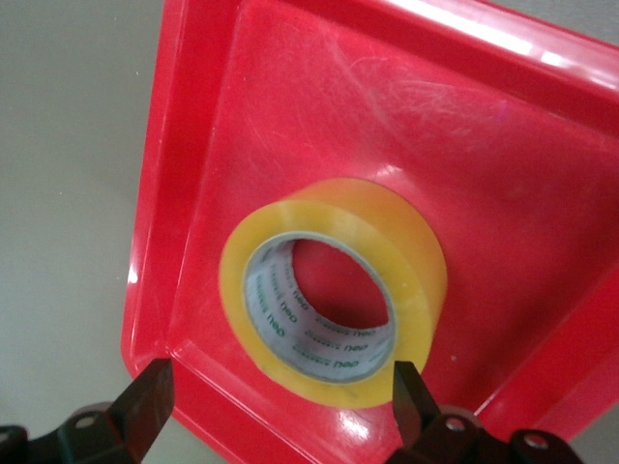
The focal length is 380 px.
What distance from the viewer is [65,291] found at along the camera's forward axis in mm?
375

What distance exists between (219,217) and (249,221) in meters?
0.08

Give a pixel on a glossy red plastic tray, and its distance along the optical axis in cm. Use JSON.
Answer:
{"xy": [193, 145], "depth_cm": 22.7}

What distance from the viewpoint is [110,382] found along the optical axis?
395 millimetres

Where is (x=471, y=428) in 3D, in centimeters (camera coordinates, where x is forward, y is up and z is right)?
(10.2, -5.4, 4.4)

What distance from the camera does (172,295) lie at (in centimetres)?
29.3

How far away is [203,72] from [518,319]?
0.687 feet

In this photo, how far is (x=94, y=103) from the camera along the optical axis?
0.27 m

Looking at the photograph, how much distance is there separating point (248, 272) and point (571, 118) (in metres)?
0.16

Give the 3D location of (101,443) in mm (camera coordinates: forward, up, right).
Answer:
(97, -55, -55)

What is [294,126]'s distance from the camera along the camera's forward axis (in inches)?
8.03

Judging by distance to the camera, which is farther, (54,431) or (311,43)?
(311,43)

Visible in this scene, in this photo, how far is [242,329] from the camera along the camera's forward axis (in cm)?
20.4

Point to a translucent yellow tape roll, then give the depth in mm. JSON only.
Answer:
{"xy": [334, 290], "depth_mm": 228}

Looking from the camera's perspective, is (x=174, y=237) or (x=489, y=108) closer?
(x=489, y=108)

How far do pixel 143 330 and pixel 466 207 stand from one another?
0.25m

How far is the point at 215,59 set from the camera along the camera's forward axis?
20.4 cm

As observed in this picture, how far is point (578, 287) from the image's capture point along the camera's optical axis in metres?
0.17

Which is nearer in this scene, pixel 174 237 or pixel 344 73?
pixel 344 73
